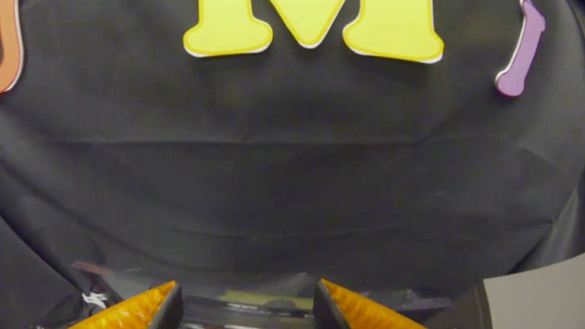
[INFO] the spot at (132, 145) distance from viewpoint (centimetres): 44
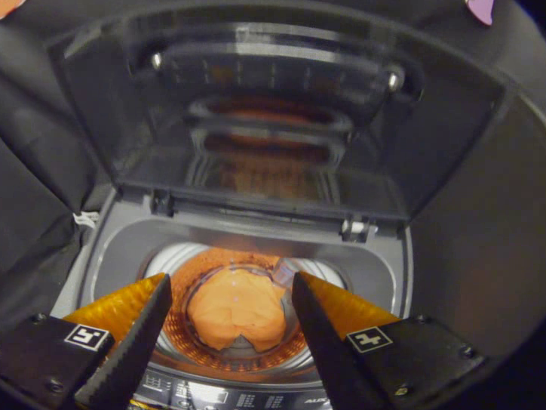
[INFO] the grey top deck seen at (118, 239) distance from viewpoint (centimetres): 23
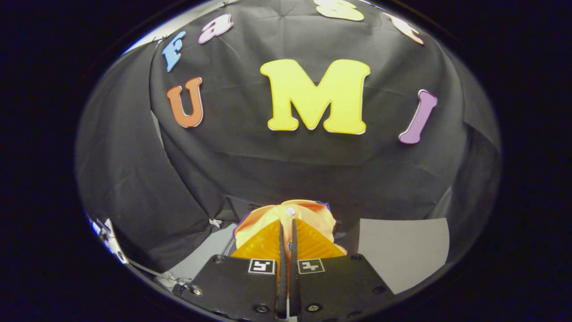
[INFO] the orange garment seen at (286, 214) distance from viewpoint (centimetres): 14
